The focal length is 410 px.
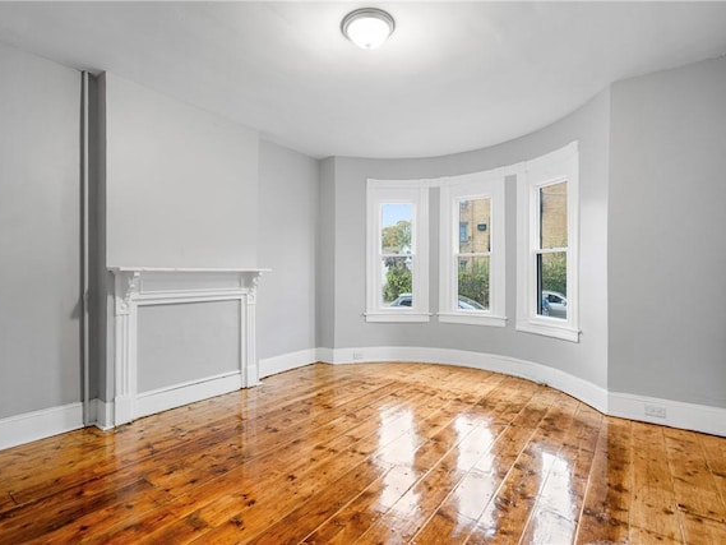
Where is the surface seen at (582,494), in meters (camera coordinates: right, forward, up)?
(1.21, 2.28, -1.23)

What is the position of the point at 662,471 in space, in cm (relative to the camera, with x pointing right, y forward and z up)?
(187, 258, -124)

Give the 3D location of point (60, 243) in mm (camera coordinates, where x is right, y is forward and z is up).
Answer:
(-2360, 3169, 229)

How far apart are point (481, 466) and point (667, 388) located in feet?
6.12

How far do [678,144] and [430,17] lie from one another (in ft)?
7.41

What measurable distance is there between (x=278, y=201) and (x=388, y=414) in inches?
116

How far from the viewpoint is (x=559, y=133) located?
4.37 meters

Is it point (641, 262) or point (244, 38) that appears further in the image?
point (641, 262)

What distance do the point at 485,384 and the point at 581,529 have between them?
8.52ft

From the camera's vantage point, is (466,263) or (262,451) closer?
(262,451)

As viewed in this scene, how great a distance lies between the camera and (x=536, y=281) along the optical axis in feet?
15.8

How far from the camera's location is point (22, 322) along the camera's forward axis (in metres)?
2.96

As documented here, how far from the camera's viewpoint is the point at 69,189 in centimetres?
323

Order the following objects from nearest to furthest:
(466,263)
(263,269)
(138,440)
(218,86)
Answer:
(138,440)
(218,86)
(263,269)
(466,263)

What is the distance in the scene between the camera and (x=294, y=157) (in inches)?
212

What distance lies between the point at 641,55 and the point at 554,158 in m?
1.40

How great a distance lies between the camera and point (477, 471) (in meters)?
2.54

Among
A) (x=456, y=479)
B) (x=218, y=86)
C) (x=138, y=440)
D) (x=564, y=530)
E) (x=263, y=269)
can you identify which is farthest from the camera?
(x=263, y=269)

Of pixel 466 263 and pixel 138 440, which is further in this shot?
pixel 466 263

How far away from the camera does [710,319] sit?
3.16 metres

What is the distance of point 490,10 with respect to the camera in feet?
8.36

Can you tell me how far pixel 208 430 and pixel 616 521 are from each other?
108 inches

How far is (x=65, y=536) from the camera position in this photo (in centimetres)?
190
